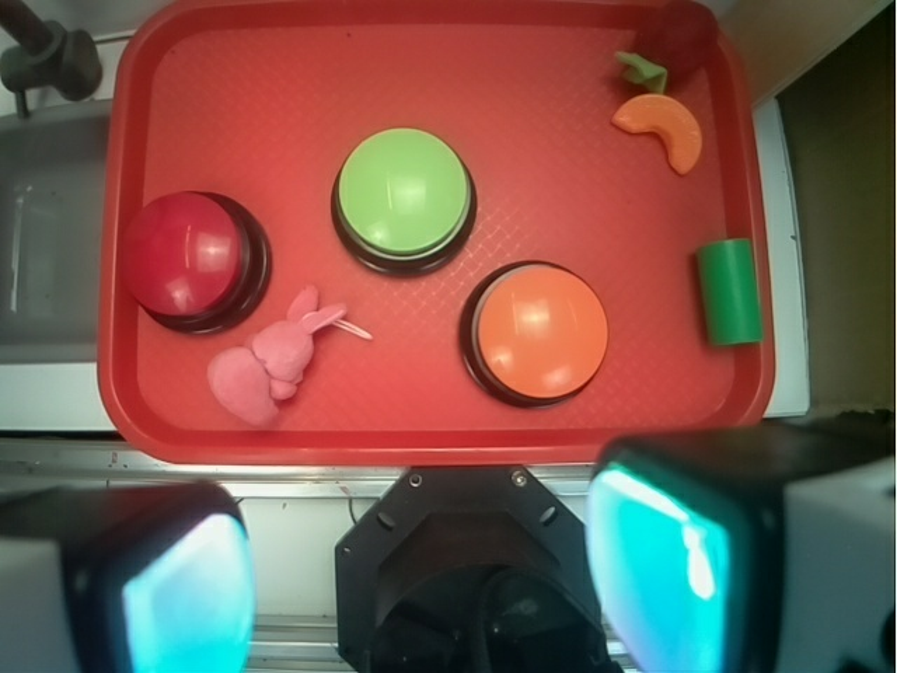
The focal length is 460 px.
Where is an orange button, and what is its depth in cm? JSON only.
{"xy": [537, 331], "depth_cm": 24.6}
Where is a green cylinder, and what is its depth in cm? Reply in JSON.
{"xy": [728, 290], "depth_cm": 26.4}
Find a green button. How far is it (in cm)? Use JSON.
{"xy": [404, 195], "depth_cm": 25.1}
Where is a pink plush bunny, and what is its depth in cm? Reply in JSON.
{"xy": [269, 362], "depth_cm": 24.8}
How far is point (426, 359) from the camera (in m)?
0.280
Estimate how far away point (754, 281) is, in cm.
26.7
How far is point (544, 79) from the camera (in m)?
0.289
